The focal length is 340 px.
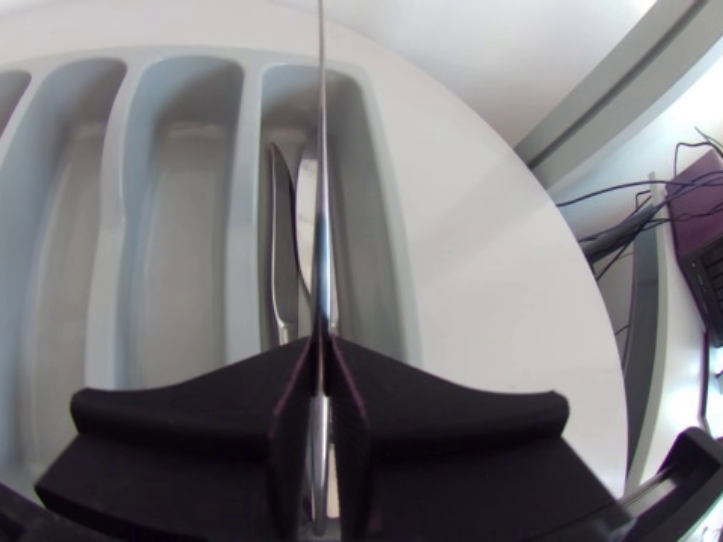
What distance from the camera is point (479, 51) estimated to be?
1.376ft

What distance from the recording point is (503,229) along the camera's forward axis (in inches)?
10.21

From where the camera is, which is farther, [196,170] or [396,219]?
[196,170]

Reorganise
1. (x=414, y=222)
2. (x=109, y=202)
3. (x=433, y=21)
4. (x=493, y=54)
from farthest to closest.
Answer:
1. (x=493, y=54)
2. (x=433, y=21)
3. (x=414, y=222)
4. (x=109, y=202)

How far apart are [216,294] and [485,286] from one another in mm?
174

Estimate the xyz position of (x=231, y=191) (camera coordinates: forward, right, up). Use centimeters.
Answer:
(14.6, -5.9, 3.6)

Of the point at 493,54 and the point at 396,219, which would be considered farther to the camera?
the point at 493,54

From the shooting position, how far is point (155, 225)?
0.156m

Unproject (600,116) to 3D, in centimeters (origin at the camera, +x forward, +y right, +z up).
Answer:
(24.0, 23.0, 13.8)

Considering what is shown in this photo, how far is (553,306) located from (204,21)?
403mm

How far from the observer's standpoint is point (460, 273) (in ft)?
0.739

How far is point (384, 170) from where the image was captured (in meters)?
0.157

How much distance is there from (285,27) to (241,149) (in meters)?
0.218

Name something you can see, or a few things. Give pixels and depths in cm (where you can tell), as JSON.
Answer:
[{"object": "knife", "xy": [323, 179]}, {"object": "organizer", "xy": [122, 179], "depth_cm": 12.5}]

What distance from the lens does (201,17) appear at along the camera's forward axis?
9.22 inches

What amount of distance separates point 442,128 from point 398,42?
226 millimetres

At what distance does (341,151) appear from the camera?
0.185 meters

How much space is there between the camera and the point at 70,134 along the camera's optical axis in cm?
14.4
